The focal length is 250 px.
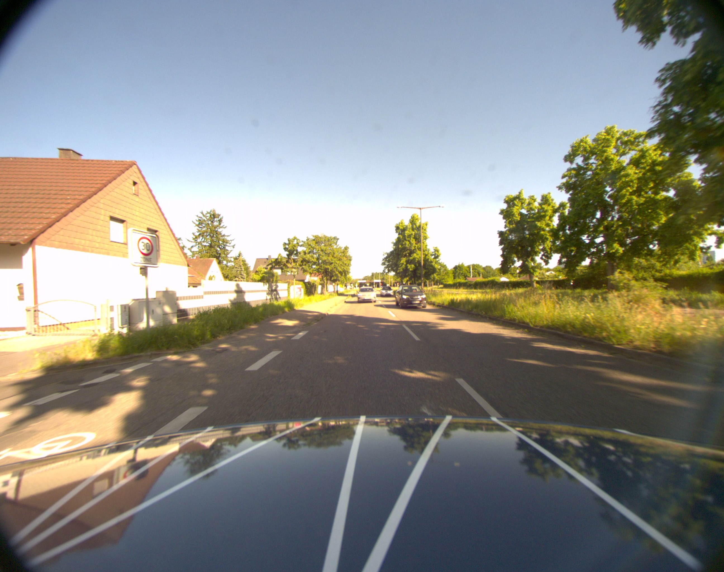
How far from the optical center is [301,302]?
19.9 meters

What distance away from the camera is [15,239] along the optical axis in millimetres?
8254

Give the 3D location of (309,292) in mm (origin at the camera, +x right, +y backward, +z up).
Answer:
(-8228, -38685, -546)

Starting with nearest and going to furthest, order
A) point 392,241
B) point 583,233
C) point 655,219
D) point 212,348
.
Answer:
1. point 212,348
2. point 655,219
3. point 583,233
4. point 392,241

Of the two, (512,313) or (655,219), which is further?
(655,219)

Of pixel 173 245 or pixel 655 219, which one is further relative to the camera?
pixel 655 219

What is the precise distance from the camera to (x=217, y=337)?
839 centimetres

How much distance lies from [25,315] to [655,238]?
37.0 m

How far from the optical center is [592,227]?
2664cm

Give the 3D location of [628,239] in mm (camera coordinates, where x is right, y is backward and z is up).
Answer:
(25345, -24347, 4682)

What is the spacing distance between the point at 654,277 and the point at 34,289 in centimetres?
4316

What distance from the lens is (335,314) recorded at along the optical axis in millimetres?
16446

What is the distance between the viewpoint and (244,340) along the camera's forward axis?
28.2 ft

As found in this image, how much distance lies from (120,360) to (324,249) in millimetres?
28566

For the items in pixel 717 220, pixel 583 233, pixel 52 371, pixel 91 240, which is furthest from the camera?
pixel 583 233

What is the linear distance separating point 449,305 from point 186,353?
14.0 metres

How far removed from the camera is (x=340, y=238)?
1427 inches

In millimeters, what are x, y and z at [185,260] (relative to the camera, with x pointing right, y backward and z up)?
(-11879, -16956, 1874)

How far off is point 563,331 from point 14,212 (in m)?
18.7

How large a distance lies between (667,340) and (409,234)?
31.3 m

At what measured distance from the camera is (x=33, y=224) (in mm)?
8886

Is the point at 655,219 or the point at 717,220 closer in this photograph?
the point at 717,220

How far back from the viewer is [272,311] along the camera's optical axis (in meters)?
13.7
